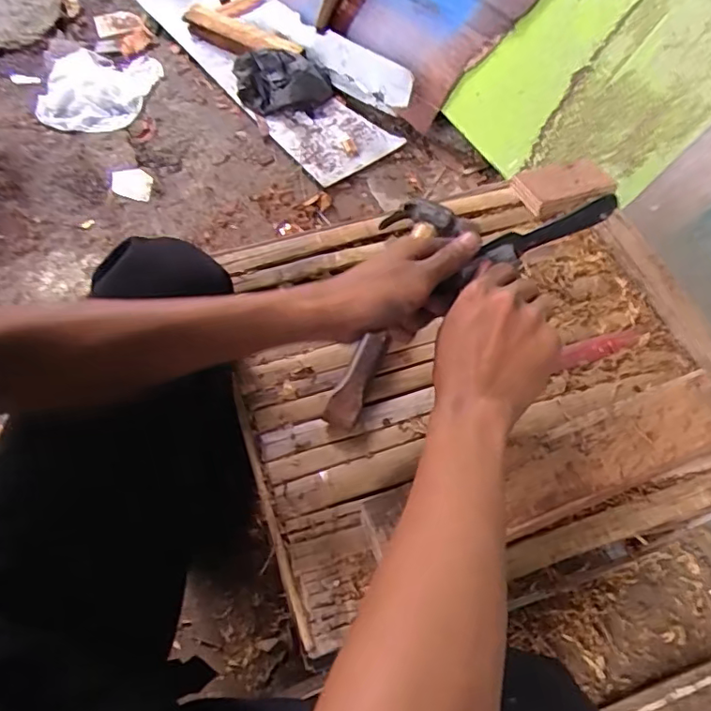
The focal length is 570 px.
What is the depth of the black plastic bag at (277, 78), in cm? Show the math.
Edges: (236, 84), (332, 84)
Real size ≈ 22.3 cm
Size in pixels = 332 − 236 = 96 px
Depth = focal length × real size ÷ size in pixels = 570 × 22.3 ÷ 96 = 132.4 cm
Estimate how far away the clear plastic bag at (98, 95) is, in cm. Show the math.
Edges: (47, 77), (164, 77)
Real size ≈ 27.5 cm
Size in pixels = 164 − 47 = 117 px
Depth = focal length × real size ÷ size in pixels = 570 × 27.5 ÷ 117 = 134.0 cm
